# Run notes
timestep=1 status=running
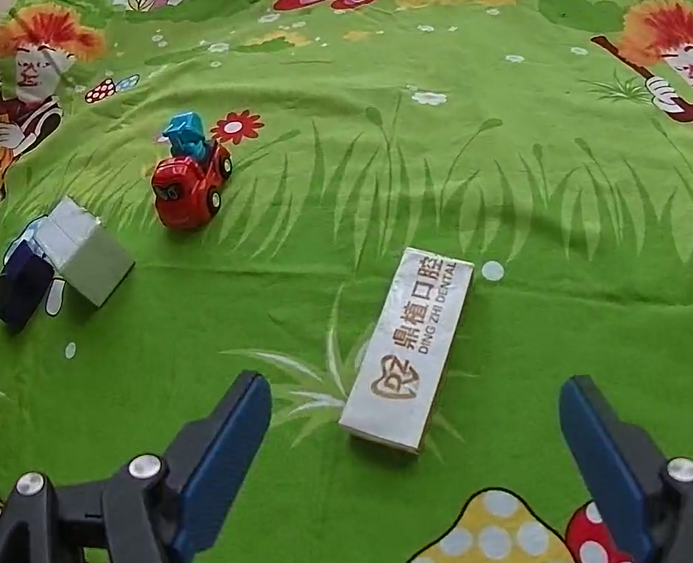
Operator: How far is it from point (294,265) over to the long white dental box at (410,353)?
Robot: roughly 0.076 m
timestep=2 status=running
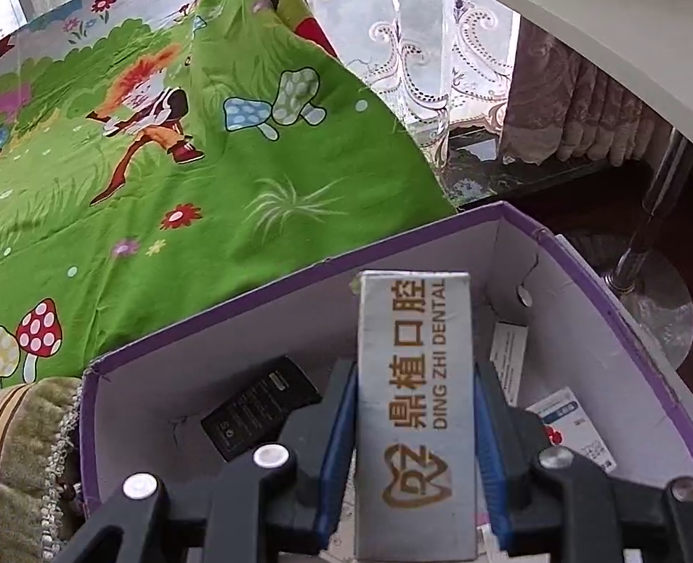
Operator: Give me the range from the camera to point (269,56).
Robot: roughly 0.362 m
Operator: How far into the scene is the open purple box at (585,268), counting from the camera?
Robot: roughly 0.233 m
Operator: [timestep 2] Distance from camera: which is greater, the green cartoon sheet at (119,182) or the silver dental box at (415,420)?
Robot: the green cartoon sheet
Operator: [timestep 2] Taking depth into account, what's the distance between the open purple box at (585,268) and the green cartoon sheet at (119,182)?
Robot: roughly 0.381 m
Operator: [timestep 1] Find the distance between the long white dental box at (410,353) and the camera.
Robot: roughly 0.163 m
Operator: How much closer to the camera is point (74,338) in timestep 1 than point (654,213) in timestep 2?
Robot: 0.384 m
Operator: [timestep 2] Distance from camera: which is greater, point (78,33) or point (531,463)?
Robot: point (78,33)
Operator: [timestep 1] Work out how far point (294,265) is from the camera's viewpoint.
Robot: roughly 0.211 m
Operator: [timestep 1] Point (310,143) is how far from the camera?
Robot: roughly 0.252 m
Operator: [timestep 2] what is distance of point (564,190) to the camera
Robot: roughly 1.015 m
